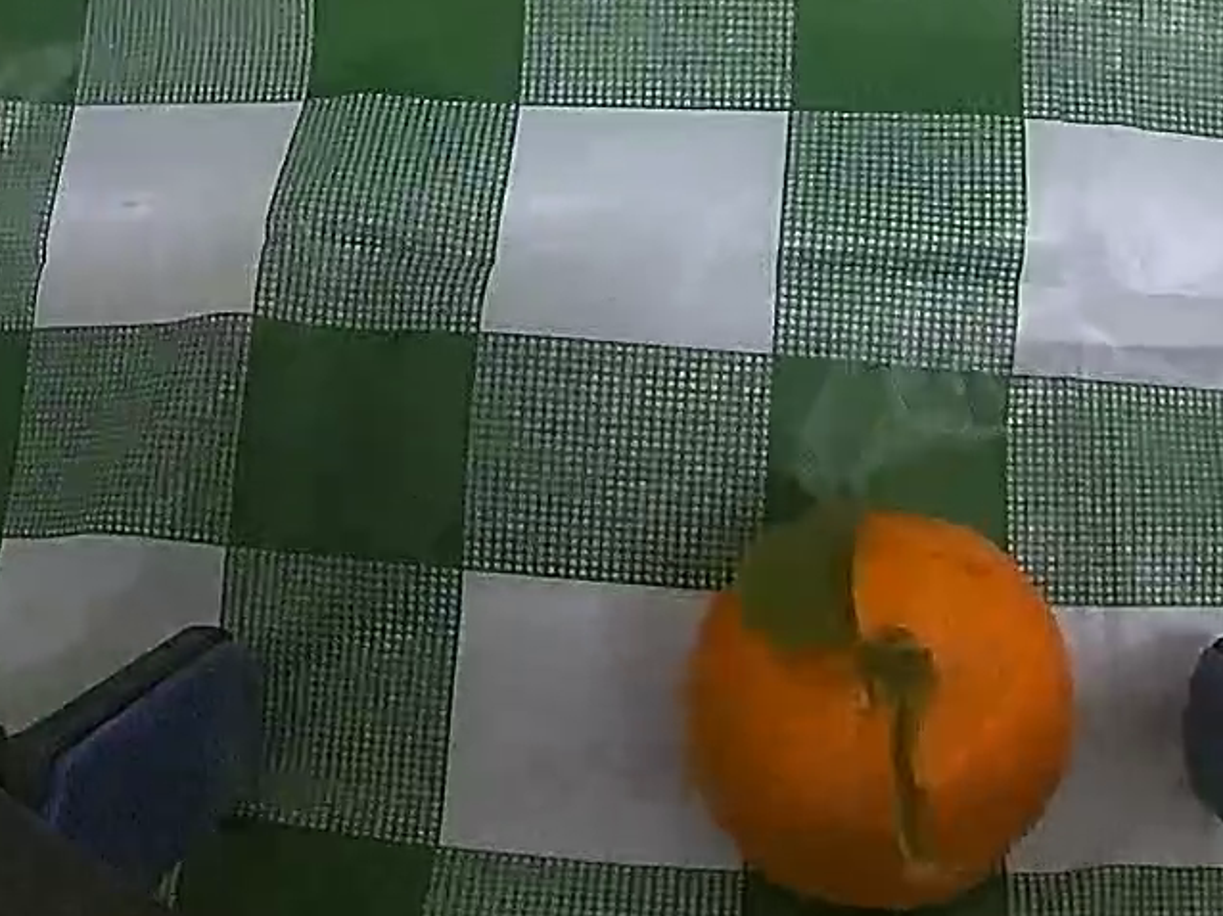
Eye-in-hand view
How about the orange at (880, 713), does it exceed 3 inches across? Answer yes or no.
no
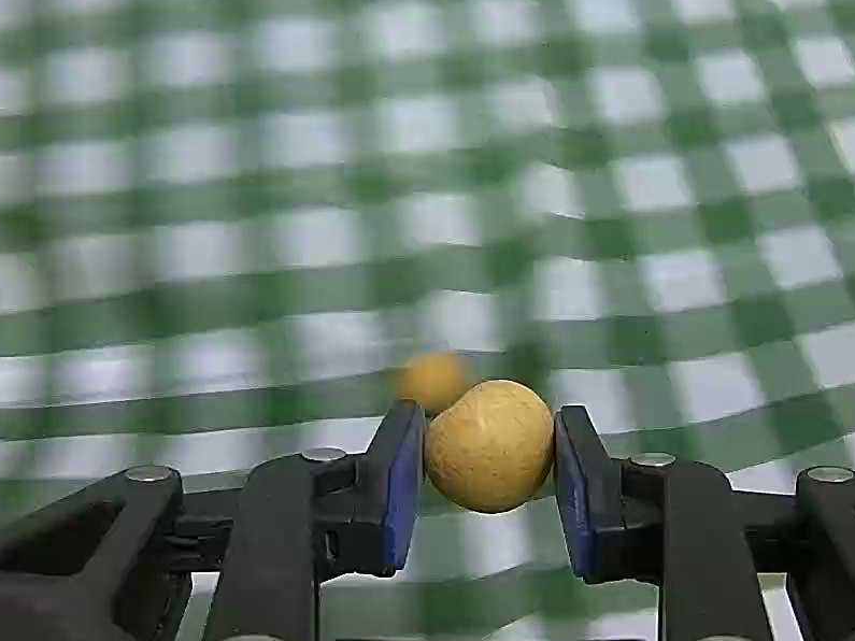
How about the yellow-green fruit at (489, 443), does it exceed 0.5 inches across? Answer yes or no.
yes
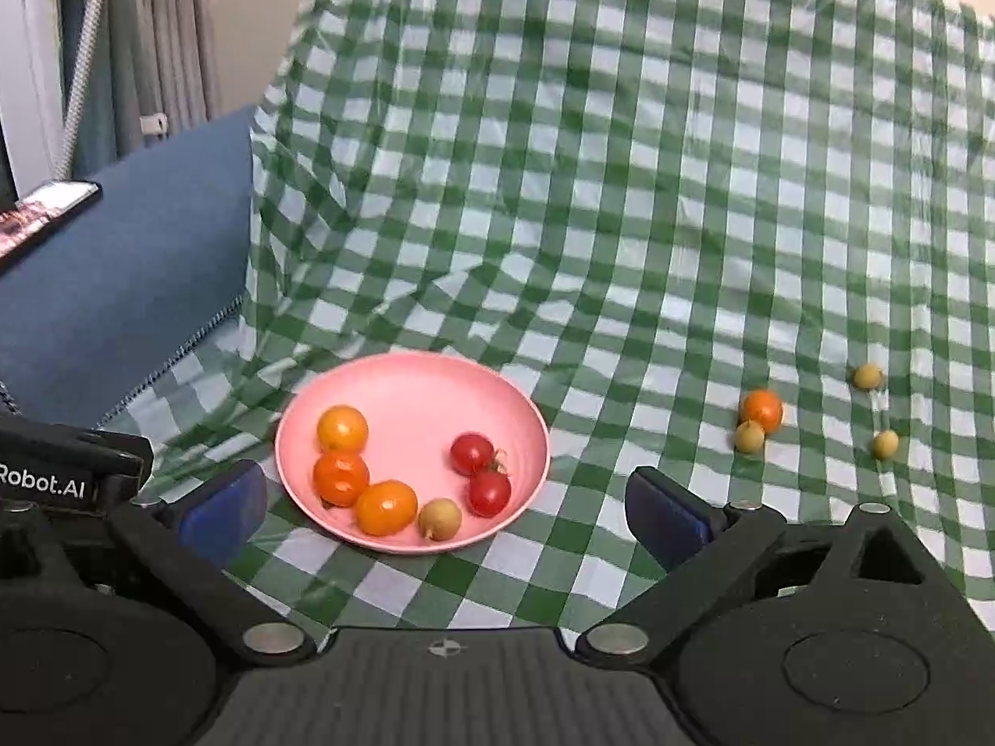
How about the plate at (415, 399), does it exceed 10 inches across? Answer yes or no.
no
